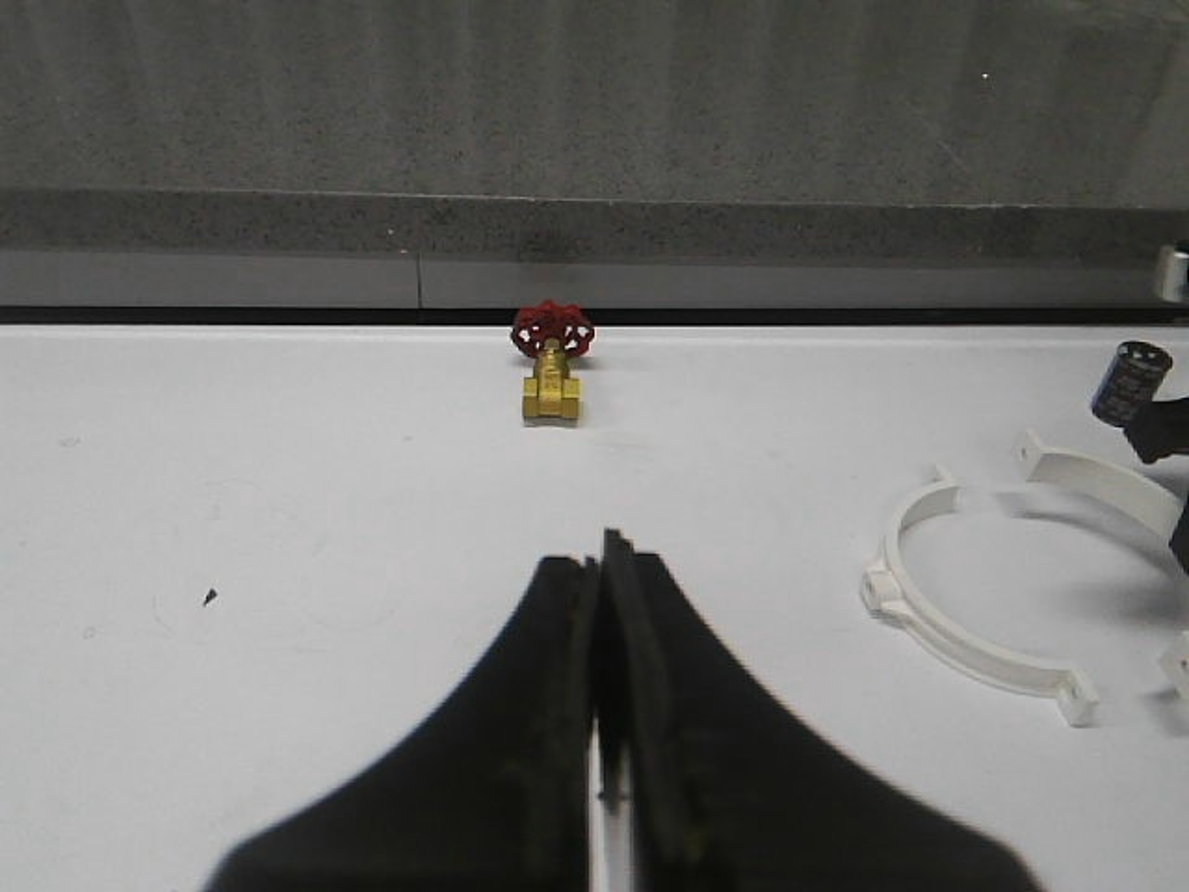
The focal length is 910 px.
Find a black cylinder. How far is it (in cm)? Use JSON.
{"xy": [1130, 378], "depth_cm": 52.8}
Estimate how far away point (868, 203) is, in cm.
57.6
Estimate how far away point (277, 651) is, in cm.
40.6
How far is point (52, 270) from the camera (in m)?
0.581
